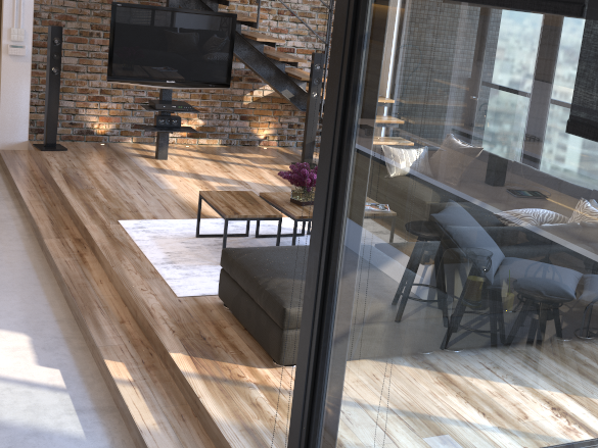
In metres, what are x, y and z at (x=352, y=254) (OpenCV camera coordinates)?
(0.18, 0.10, 3.11)

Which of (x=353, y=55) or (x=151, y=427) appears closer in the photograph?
(x=353, y=55)

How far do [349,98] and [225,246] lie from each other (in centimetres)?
316

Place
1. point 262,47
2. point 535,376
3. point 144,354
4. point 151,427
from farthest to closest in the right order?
point 262,47 → point 144,354 → point 151,427 → point 535,376

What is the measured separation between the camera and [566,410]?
2.10m

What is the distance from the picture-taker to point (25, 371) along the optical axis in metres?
4.84

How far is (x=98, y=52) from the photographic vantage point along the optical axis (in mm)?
9433

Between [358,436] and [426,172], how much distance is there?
3.24 ft

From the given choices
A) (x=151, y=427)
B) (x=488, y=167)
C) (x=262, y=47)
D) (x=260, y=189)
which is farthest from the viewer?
(x=262, y=47)

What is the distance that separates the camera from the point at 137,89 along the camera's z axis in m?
9.69

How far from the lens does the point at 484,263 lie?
240 centimetres

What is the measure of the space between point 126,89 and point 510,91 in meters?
7.82

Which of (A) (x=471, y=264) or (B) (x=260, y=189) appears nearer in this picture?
(A) (x=471, y=264)

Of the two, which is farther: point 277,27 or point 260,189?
point 277,27

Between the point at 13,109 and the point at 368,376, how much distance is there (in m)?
7.17

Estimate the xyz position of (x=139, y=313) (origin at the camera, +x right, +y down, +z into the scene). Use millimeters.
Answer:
(-899, 507, 5283)

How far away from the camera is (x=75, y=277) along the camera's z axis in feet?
19.6

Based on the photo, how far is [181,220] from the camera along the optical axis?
7088mm

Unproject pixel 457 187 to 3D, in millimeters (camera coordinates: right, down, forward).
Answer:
(443, -103, 2508)

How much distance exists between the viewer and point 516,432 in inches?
89.9

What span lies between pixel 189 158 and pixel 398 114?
6.73 m

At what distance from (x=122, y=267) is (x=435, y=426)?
11.9 feet

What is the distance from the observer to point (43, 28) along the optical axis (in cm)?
916
